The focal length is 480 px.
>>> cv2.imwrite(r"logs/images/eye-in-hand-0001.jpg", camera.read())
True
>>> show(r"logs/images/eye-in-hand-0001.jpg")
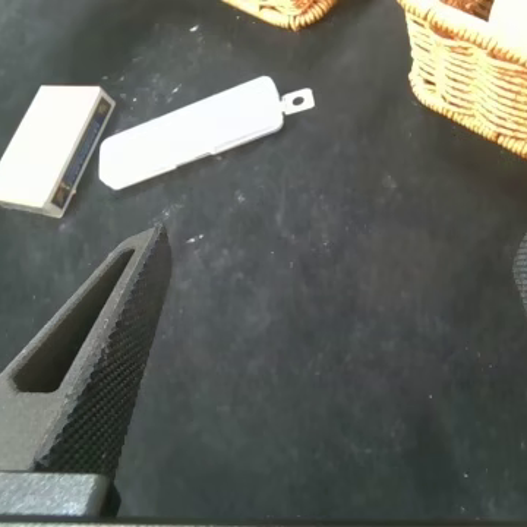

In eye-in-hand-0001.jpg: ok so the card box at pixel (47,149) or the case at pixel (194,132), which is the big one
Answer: the case
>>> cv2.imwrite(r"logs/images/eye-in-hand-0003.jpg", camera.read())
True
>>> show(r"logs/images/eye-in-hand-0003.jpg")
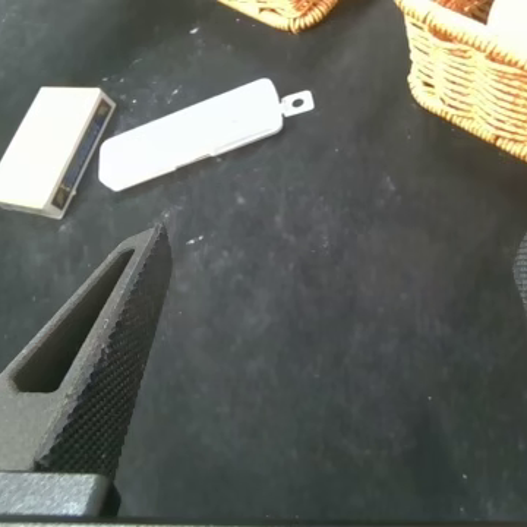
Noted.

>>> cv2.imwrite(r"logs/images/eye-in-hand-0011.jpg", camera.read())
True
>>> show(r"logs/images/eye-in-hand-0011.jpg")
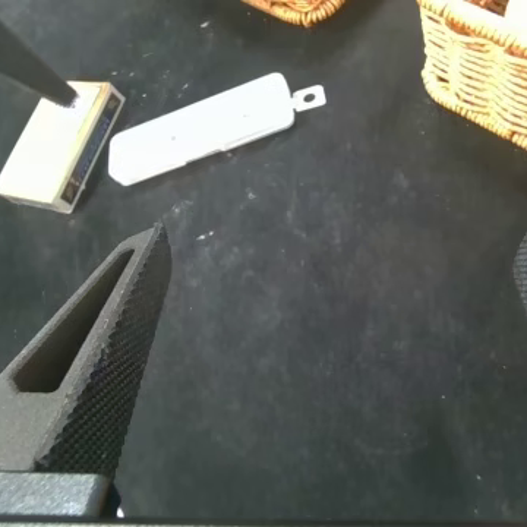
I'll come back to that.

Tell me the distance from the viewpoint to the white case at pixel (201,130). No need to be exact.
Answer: roughly 30 cm
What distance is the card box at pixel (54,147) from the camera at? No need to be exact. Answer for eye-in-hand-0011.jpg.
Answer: roughly 33 cm
